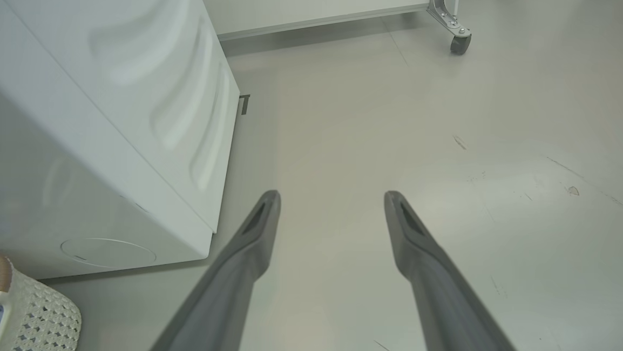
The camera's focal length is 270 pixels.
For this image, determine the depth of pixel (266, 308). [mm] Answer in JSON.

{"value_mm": 378}

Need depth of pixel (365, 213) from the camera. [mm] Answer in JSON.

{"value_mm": 459}

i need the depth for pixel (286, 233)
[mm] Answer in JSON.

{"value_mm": 458}

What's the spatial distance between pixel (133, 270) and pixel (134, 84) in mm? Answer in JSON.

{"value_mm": 314}

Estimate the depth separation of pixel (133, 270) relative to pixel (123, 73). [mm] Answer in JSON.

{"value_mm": 149}

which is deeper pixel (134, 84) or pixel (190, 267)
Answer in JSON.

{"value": "pixel (190, 267)"}

